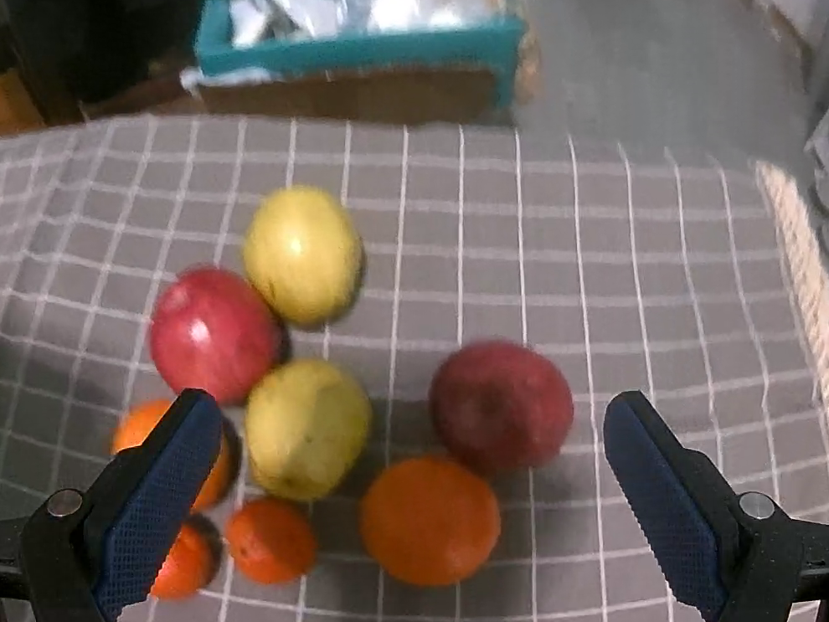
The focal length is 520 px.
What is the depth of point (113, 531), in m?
0.061
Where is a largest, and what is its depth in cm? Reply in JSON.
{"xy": [429, 520], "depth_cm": 20.9}
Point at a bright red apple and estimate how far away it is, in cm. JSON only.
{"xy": [216, 334], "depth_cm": 23.8}
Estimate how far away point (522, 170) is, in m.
0.355
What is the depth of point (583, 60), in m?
1.042
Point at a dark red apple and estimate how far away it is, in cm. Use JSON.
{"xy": [502, 407], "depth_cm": 23.8}
